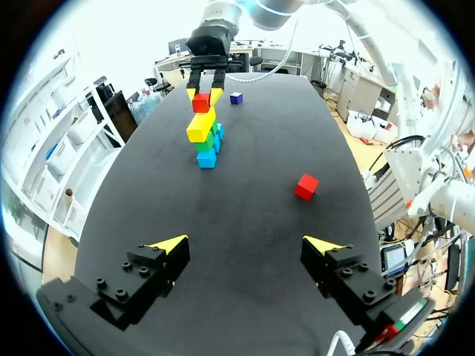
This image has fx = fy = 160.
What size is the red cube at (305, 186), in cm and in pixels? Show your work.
Actual size ≈ 4.2 cm
Opposite edges: (300, 197), (312, 176)
Size in pixels = √((312 - 300)² + (197 - 176)²) = 24 px
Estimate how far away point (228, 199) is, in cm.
27.5
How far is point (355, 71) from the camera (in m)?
1.15
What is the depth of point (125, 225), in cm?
24.2
